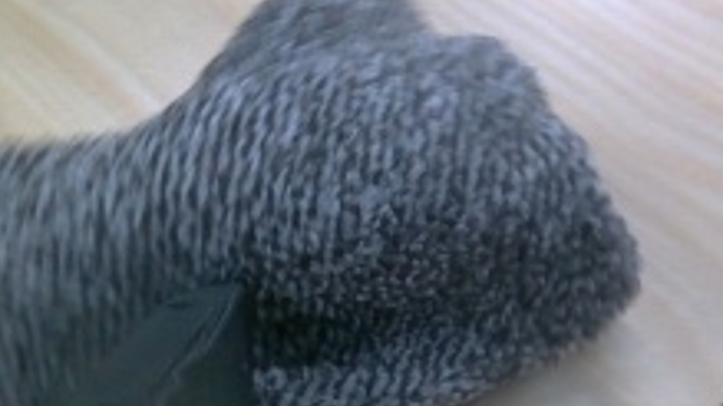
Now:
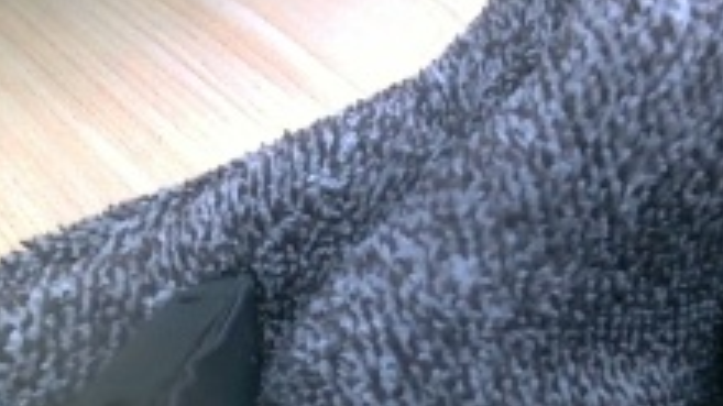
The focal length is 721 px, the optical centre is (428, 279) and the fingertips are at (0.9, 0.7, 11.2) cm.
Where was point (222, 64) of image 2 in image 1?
[49, 79]
